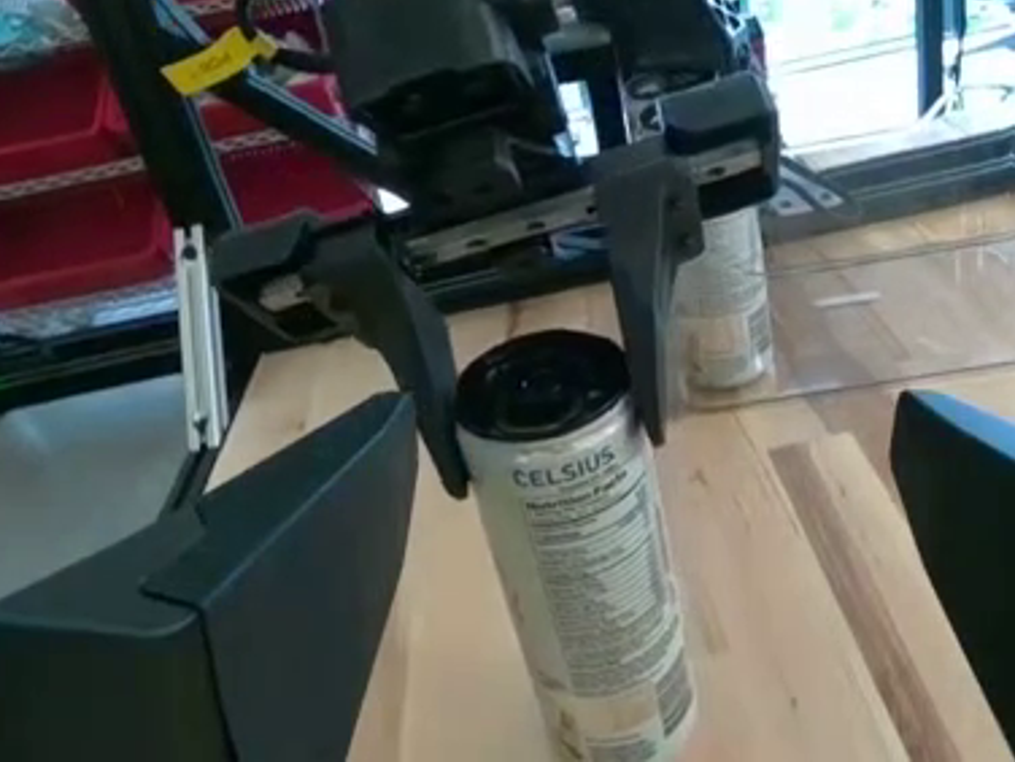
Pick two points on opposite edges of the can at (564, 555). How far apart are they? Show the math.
Physical size ≈ 5.1 cm
Edge pixels: (500, 573), (662, 529)
Size in the image = sqrt((662 - 500)^2 + (573 - 529)^2) = 168 px
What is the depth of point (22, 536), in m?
0.524
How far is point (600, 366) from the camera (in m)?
0.261
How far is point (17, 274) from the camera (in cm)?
252.9
